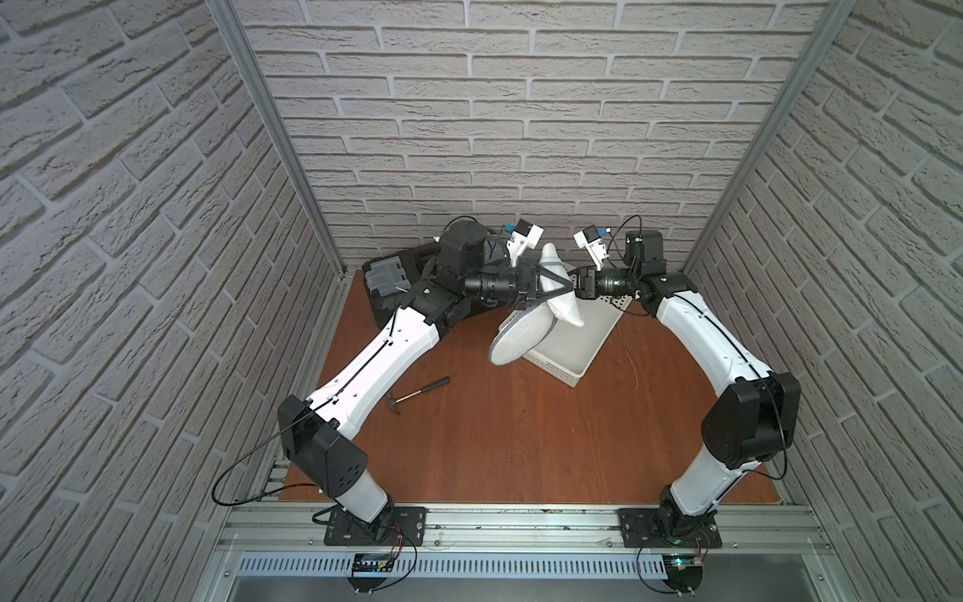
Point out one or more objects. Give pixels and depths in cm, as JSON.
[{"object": "black handled hammer", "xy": [391, 399], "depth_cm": 92.7}]
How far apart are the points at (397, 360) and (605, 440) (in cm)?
61.7
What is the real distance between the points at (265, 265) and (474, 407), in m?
0.614
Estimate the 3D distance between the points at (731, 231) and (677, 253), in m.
0.184
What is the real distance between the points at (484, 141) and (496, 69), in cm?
16.8
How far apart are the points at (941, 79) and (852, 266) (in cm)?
30.0
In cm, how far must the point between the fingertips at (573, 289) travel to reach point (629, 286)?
12.9
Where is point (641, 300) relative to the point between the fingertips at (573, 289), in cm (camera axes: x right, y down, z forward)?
12.5, 1.7, 2.9
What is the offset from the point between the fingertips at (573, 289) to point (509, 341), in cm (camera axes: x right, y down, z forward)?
-10.5, 9.1, 4.2
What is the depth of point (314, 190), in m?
1.032
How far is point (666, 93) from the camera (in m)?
0.840
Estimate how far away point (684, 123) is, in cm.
89.5
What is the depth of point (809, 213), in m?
0.782
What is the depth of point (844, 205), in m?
0.699
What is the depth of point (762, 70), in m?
0.805
